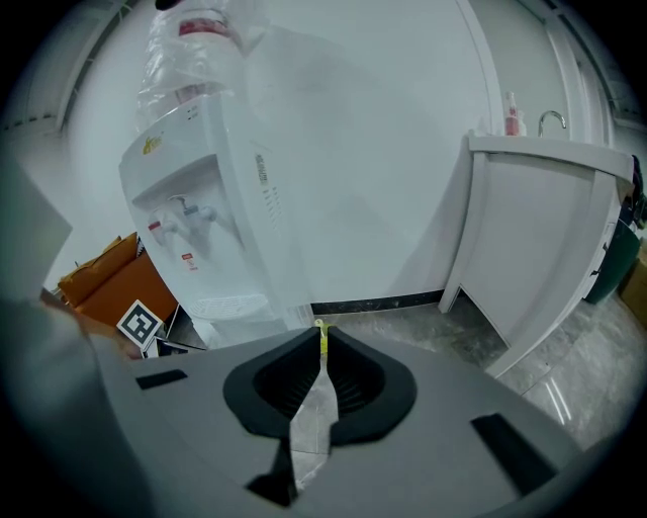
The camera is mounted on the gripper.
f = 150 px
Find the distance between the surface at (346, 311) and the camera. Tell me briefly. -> Somewhere near 78.1 cm.
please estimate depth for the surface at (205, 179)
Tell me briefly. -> 20.8 cm or so.
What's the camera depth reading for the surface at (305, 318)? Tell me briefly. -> Depth: 56.2 cm.
